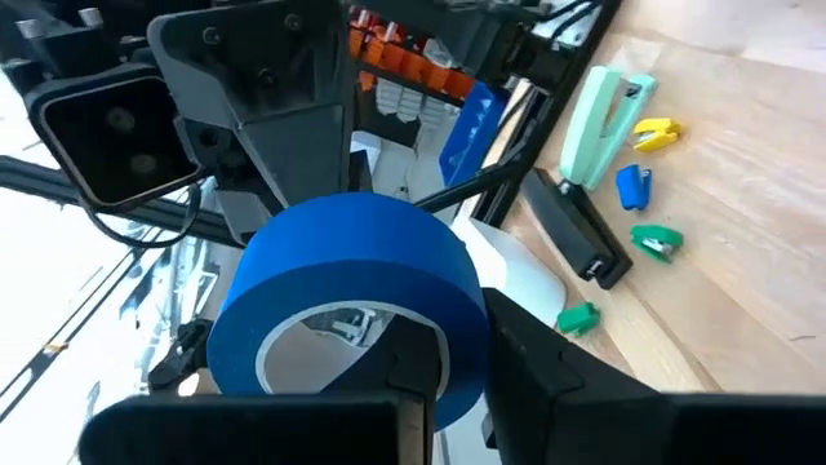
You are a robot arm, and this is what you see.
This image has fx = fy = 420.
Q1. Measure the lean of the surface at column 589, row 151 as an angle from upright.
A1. about 6°

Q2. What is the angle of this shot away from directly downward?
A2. about 75°

